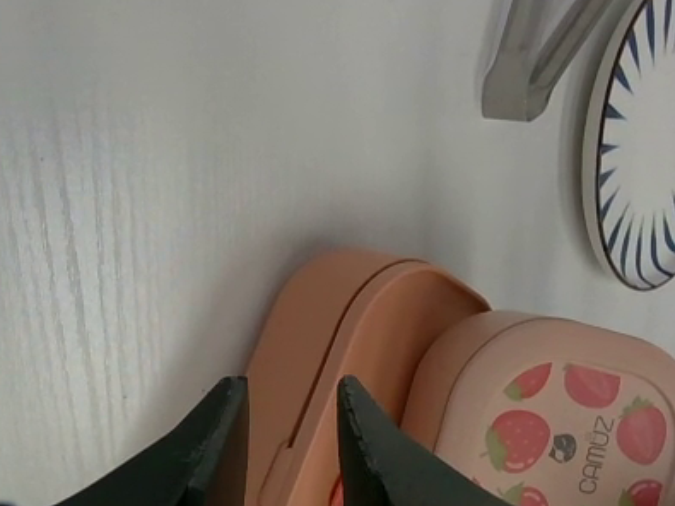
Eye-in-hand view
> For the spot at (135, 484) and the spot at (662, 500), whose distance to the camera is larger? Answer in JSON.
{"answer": "spot at (662, 500)"}
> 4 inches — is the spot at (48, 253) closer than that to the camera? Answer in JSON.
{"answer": false}
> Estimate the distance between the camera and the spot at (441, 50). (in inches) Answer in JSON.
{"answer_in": 12.3}
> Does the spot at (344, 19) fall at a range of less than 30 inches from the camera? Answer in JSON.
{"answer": true}
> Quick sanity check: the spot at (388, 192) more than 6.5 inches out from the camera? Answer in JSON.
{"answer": true}
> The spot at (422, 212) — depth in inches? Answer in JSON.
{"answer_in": 12.7}
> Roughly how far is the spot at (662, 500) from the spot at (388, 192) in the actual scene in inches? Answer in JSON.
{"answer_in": 6.4}
